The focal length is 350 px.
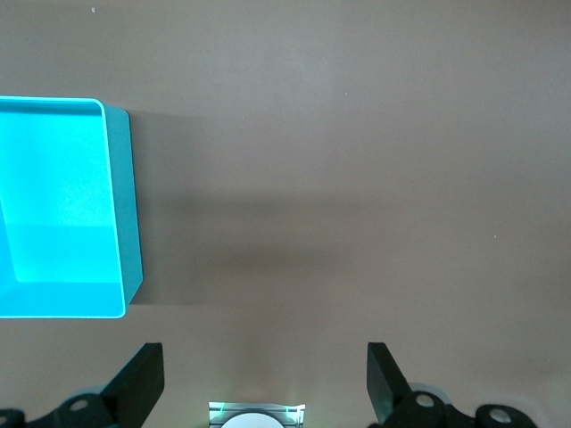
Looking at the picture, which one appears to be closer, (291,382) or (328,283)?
(328,283)

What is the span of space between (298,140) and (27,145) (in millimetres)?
437

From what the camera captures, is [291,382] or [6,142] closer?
[6,142]

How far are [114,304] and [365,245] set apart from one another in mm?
430

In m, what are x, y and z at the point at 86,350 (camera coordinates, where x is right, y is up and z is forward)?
(-0.389, -0.256, 0.659)

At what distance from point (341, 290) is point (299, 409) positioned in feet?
0.937

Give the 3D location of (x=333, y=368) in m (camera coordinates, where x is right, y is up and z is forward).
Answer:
(0.090, -0.301, 0.688)

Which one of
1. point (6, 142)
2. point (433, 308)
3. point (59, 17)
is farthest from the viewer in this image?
point (433, 308)

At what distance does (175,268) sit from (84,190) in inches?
7.89

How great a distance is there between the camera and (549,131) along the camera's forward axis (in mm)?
571

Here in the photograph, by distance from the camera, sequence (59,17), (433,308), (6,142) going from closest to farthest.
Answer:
1. (59,17)
2. (6,142)
3. (433,308)

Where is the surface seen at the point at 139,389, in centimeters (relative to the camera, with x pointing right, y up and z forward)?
(-5.5, -6.3, 12.7)

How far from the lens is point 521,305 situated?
66.2 cm

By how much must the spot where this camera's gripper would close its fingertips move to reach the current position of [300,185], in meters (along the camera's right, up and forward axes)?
(0.030, 0.116, 0.418)

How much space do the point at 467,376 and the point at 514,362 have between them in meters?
0.097

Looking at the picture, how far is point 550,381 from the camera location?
71.4 cm

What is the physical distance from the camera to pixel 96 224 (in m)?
0.591

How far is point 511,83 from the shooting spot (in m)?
0.547

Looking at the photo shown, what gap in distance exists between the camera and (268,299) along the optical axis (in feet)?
2.099

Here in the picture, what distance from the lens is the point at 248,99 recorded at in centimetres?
54.1

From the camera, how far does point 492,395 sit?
0.720 metres

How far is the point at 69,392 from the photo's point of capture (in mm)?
684

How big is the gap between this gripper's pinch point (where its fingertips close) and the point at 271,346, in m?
0.538

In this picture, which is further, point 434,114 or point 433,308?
point 433,308

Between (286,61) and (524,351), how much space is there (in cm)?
71.8

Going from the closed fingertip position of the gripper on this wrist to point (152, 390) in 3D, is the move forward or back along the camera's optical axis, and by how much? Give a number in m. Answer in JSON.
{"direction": "back", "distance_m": 0.026}

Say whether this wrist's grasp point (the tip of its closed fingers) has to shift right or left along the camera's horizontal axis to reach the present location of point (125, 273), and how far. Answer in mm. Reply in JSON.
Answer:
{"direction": "left", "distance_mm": 242}
